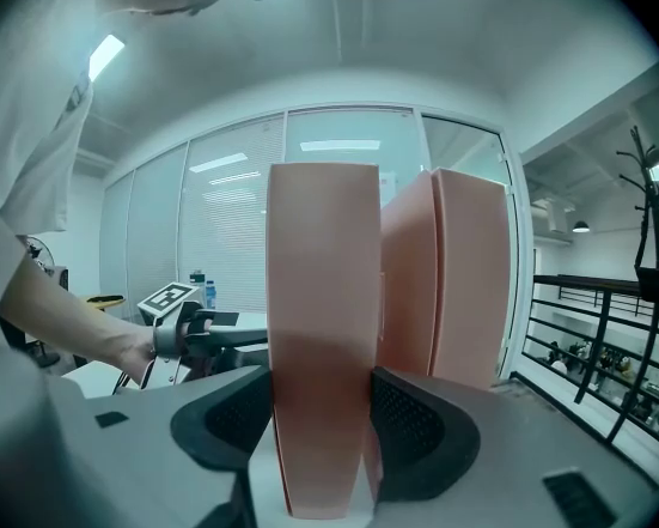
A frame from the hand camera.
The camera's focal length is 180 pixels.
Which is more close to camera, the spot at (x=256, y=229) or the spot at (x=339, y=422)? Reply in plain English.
Going with the spot at (x=339, y=422).
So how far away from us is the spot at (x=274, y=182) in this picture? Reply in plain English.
It's roughly 82 millimetres from the lens.
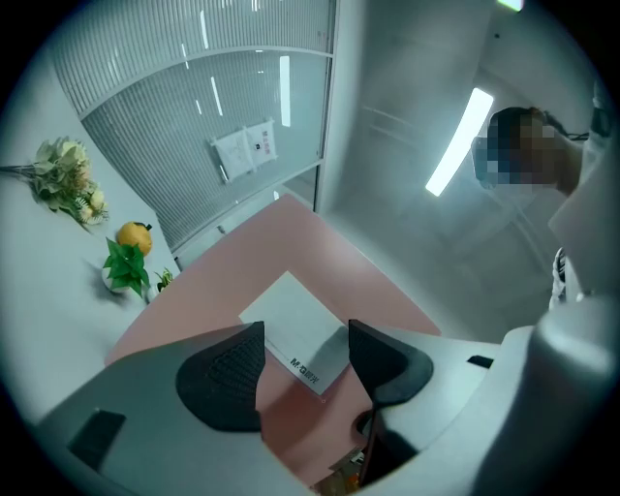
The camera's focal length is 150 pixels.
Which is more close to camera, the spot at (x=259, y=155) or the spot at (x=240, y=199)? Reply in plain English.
Going with the spot at (x=259, y=155).
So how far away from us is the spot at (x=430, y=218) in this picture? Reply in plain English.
It's roughly 1898 millimetres from the lens.
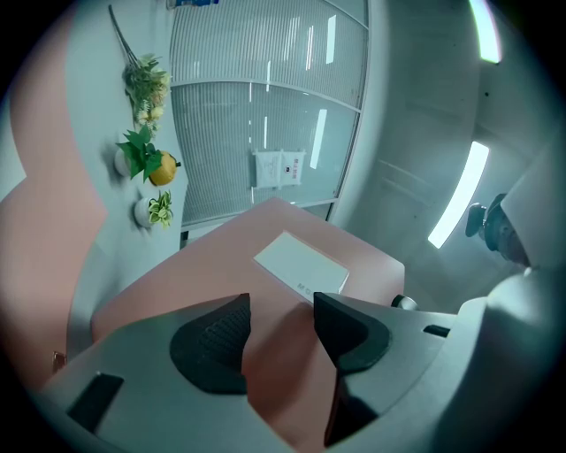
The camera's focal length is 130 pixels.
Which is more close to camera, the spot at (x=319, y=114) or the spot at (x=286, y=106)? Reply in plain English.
Going with the spot at (x=286, y=106).
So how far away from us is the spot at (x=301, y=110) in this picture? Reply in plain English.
It's roughly 889 millimetres from the lens.
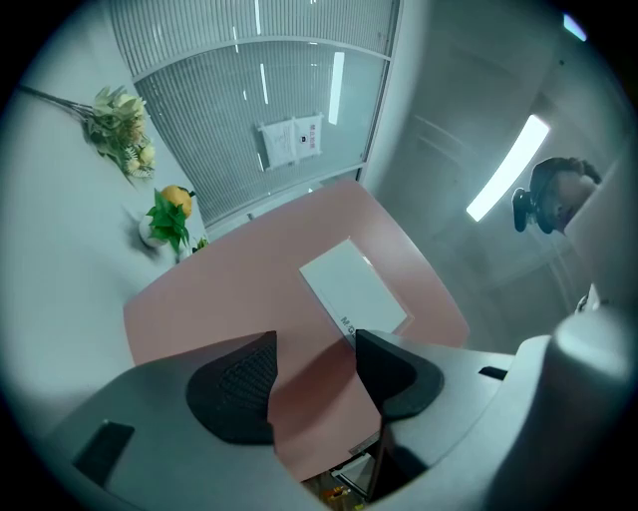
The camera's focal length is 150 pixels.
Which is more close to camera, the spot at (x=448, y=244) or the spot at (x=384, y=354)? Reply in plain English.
Going with the spot at (x=384, y=354).
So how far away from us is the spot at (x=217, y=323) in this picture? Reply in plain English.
It's roughly 92 millimetres from the lens.
